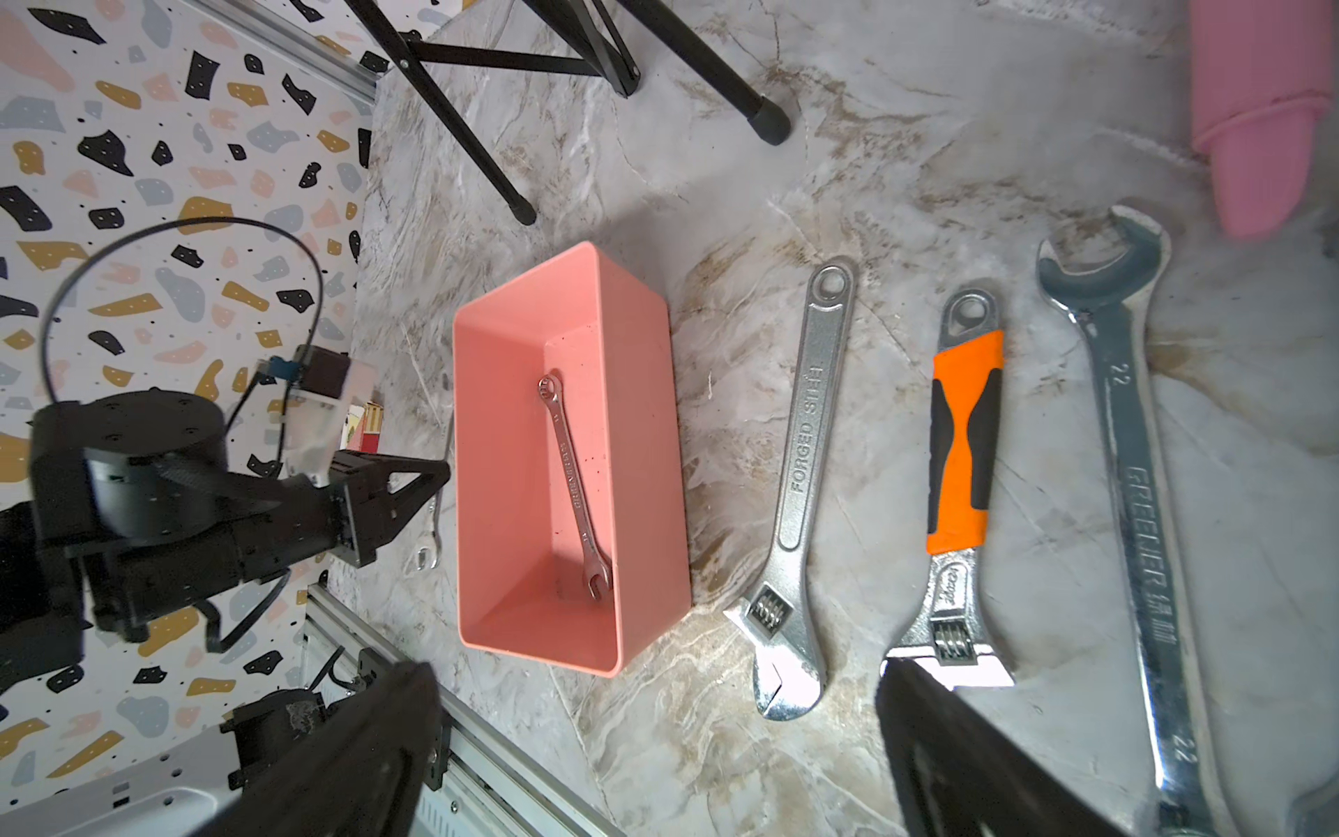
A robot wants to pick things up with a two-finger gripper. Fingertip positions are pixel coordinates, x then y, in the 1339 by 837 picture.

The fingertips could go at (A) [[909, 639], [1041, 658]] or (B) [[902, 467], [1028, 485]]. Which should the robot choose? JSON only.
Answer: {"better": "B", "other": "finger_hits_object"}

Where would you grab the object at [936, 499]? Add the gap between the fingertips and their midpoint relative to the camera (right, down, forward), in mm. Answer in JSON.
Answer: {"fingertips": [[905, 469], [1021, 491]], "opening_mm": 49, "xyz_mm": [147, 29, 230]}

